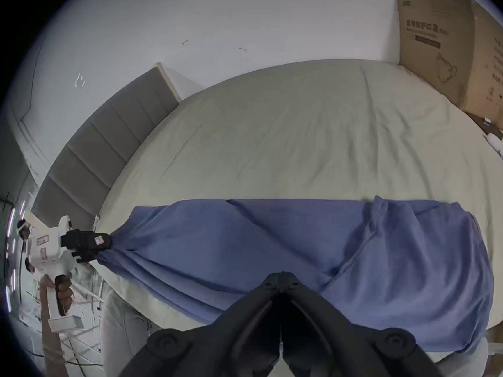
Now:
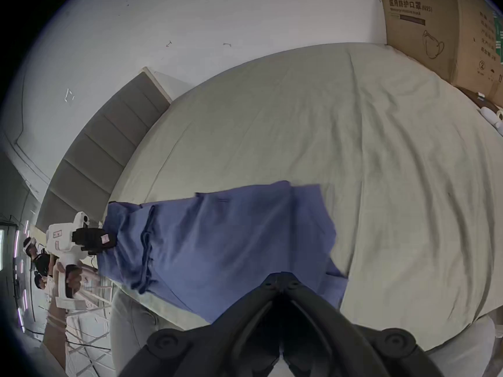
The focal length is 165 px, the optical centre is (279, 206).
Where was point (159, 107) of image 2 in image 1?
[167, 105]
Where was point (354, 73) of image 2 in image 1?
[369, 93]
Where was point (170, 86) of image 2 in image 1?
[181, 85]
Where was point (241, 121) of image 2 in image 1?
[255, 130]
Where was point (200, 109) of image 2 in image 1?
[211, 112]
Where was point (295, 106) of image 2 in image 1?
[311, 121]
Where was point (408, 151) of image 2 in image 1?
[420, 177]
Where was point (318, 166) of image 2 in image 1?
[334, 186]
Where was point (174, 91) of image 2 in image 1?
[184, 91]
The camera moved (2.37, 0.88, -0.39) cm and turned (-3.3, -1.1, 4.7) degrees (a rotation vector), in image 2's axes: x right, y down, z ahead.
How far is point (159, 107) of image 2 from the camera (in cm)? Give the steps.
Same point in image 1: (167, 105)
Lens distortion: too large to triangulate
Depth by eye ≈ 80.1 cm
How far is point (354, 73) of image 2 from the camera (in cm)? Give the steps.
Same point in image 1: (369, 93)
Lens distortion: too large to triangulate
Depth by eye ≈ 32.9 cm
